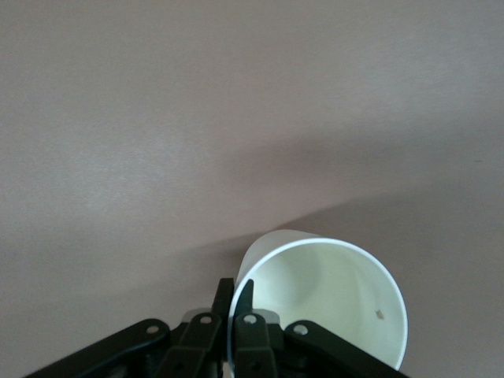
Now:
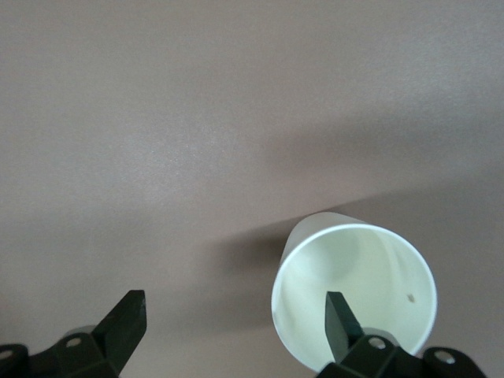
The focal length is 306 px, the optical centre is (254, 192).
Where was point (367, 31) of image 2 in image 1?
[312, 38]
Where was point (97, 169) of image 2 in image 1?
[32, 174]
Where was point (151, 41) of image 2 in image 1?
[93, 39]
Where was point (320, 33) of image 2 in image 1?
[267, 38]
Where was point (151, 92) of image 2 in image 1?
[93, 93]
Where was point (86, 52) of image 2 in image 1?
[18, 47]
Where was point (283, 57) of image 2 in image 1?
[230, 60]
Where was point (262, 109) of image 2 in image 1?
[210, 112]
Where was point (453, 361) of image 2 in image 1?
on the gripper
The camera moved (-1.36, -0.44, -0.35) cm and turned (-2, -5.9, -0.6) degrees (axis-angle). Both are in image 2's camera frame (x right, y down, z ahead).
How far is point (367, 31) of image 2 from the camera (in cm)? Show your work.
Same point in image 1: (312, 38)
Lens distortion: small
Without the rotation = (312, 38) rotated by (2, 5.9, 0.6) degrees = (349, 21)
Shift in x = 349 - 367 = -18 px
Pixels from centre = 349 - 254 = 95 px
Depth = (focal length × move right - pixels from centre × move ahead) / shift = (306 × (-1.36) - 95 × (-0.35)) / (-18) = (-416.16 - (-33.25)) / (-18) = -382.91 / (-18) = 21.3 cm
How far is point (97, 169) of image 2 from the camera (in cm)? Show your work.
Same point in image 1: (32, 174)
Lens distortion: small
Without the rotation = (32, 174) rotated by (2, 5.9, 0.6) degrees = (77, 163)
Shift in x = 77 - 97 = -20 px
Pixels from centre = 77 - 254 = -177 px
Depth = (focal length × move right - pixels from centre × move ahead) / shift = (306 × (-1.36) - (-177) × (-0.35)) / (-20) = (-416.16 - 61.95) / (-20) = -478.11 / (-20) = 23.9 cm
